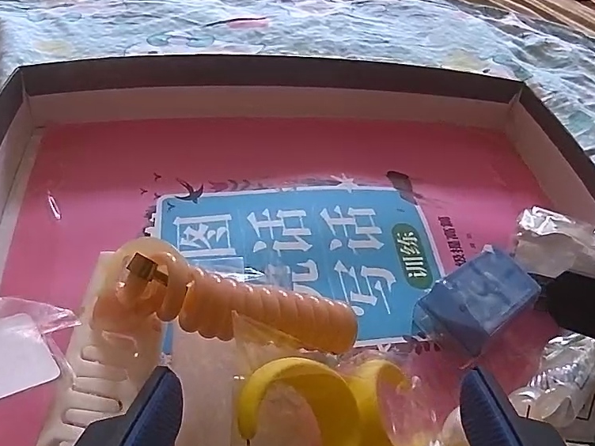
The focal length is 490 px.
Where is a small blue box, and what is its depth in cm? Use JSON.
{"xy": [483, 296], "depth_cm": 17.6}
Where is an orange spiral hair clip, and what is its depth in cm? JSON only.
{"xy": [158, 281], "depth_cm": 12.2}
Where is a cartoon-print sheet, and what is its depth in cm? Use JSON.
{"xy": [105, 185], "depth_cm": 21.2}
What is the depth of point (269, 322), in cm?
13.4
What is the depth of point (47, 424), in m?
0.105
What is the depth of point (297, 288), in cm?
19.0
